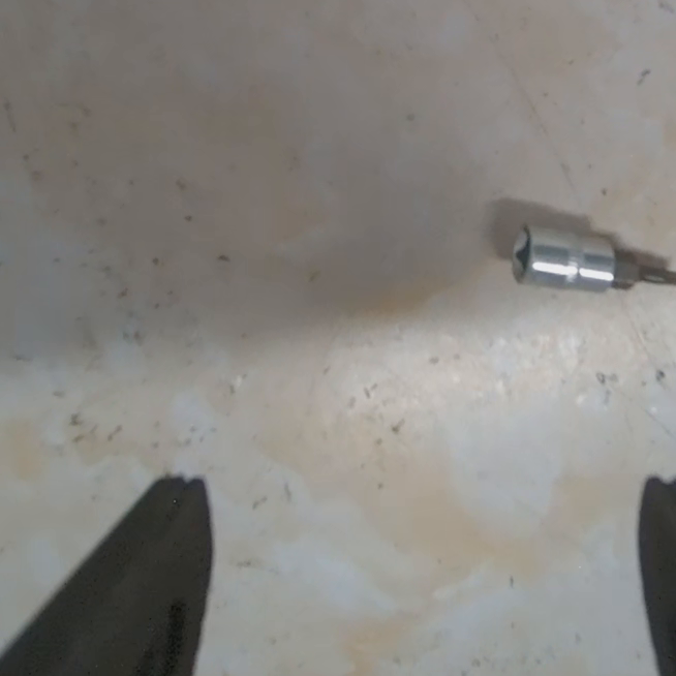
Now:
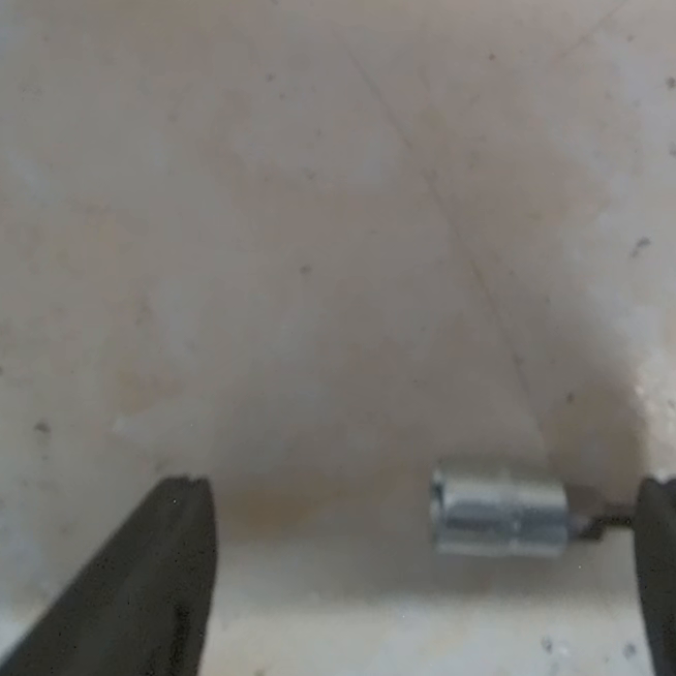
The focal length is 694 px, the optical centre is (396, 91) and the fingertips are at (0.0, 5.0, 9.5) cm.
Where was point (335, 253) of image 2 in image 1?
[430, 103]
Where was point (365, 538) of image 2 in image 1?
[466, 313]
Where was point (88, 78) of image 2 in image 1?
out of view
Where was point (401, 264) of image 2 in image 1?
[478, 105]
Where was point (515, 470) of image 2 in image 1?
[578, 234]
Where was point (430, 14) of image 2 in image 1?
out of view
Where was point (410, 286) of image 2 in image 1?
[486, 121]
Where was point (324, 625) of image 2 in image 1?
[441, 382]
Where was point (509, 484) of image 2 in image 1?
[575, 242]
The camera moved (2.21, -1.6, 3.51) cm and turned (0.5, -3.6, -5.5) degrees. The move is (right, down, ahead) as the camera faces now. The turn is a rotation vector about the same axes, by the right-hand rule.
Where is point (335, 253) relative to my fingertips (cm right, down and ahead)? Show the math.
In image 1: (430, 103)
Lens distortion: small
Without the rotation = (430, 103) rotated by (-0.5, 3.6, 5.5) degrees = (472, 114)
Disparity in y = 114 - 253 = -139 px
Pixels from centre = 114 - 91 = 23 px
Depth = (focal length · move down - pixels from centre · move ahead) / disparity = (694 · (-1.6) - 23 · 3.51) / (-139) = (-1110.4 - 80.73) / (-139) = -1191.13 / (-139) = 8.6 cm
Right of the camera = (x - centre x) · depth / focal length = (335 - 396) · 8.6 / 694 = -0.8 cm
Down from the camera = (y - centre y) · depth / focal length = (253 - 91) · 8.6 / 694 = 2.0 cm
Offset = (right, down, depth) - fingertips = (-0.8, 2.0, 8.6) - (0.0, 5.0, 9.5) = (-0.8, -3.0, -0.9) cm
Is that point where the fingertips would close? no
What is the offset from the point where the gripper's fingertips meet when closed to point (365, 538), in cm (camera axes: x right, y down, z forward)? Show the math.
In image 1: (466, 313)
Lens distortion: small
Without the rotation = (466, 313) rotated by (-0.5, 3.6, 5.5) degrees = (488, 329)
Disparity in y = 329 - 538 = -209 px
Pixels from centre = 329 - 91 = 238 px
Depth = (focal length · move down - pixels from centre · move ahead) / disparity = (694 · (-1.6) - 238 · 3.51) / (-209) = (-1110.4 - 835.38) / (-209) = -1945.78 / (-209) = 9.3 cm
Right of the camera ≈ -0.4 cm
Down from the camera ≈ 5.6 cm
Offset = (right, down, depth) - fingertips = (-0.4, 5.6, 9.3) - (0.0, 5.0, 9.5) = (-0.4, 0.6, -0.2) cm
Is that point where the fingertips would close? yes
